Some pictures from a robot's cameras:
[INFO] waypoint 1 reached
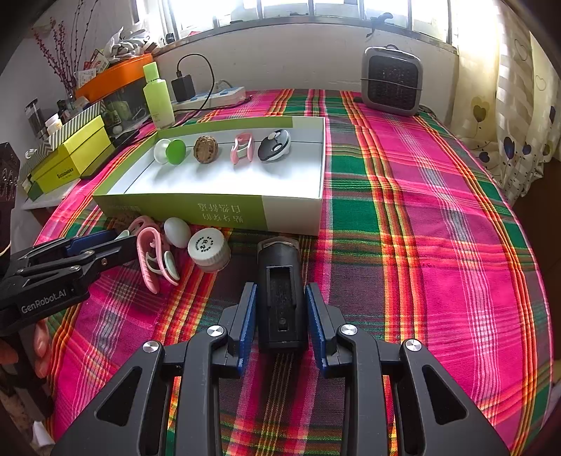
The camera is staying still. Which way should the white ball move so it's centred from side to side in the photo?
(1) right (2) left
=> 1
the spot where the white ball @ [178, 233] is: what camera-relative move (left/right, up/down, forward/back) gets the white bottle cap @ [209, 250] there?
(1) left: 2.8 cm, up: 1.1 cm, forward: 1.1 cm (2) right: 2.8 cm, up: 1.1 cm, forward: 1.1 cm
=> 1
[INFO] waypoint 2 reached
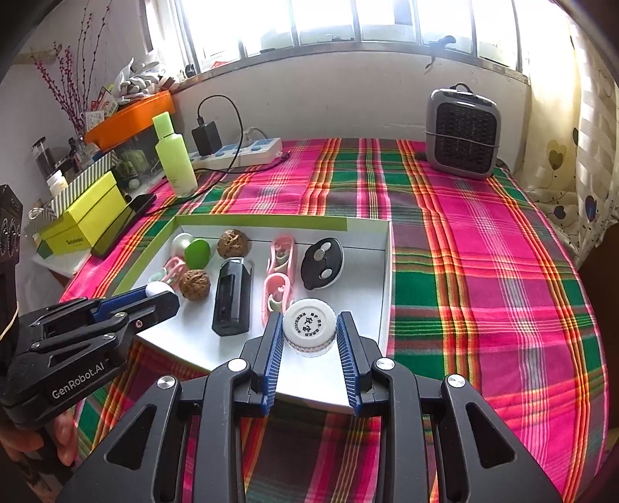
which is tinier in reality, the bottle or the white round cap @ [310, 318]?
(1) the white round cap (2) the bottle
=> 1
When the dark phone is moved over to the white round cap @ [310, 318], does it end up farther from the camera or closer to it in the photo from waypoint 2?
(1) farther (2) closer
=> 2
